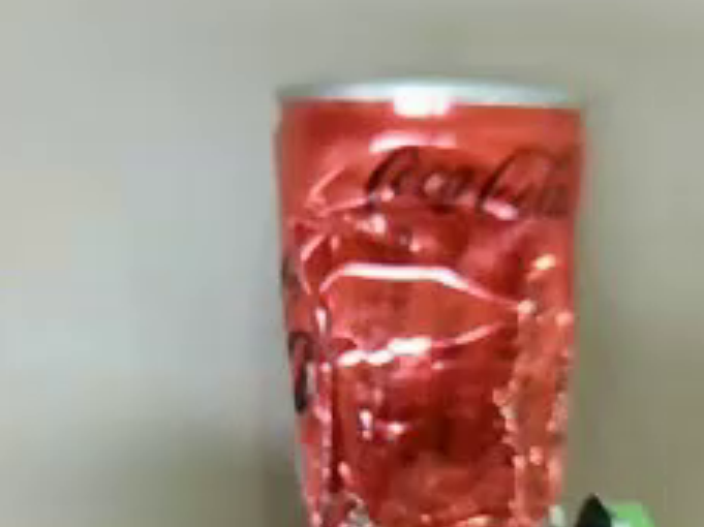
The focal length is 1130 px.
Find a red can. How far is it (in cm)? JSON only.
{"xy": [429, 193], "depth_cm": 16.0}
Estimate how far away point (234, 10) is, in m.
0.209
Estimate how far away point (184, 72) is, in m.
0.212
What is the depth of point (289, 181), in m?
0.169
